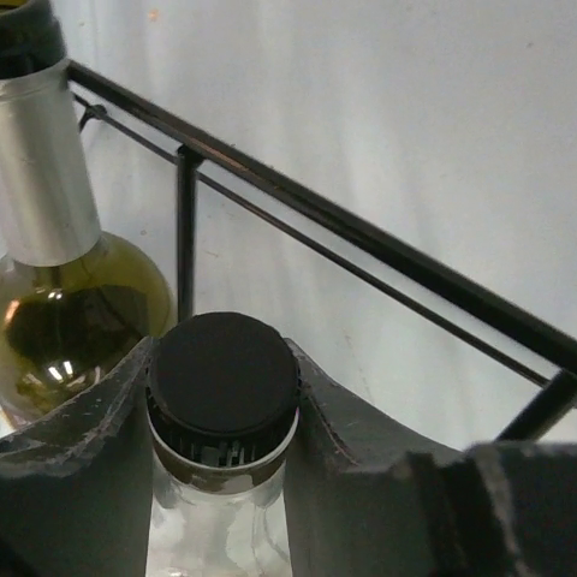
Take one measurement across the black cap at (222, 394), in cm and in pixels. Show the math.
Real size ≈ 2.9 cm
Edges: (222, 313), (222, 467)
Size in the image = 467 - 313 = 154 px
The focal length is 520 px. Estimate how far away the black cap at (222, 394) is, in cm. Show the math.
Depth = focal length · real size / size in the image = 520 · 2.9 / 154 = 9.8 cm
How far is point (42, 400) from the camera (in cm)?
17.6
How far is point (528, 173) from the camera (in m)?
0.264
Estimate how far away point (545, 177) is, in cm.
26.0
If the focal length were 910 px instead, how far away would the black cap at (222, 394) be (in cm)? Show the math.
Depth = focal length · real size / size in the image = 910 · 2.9 / 154 = 17.1 cm
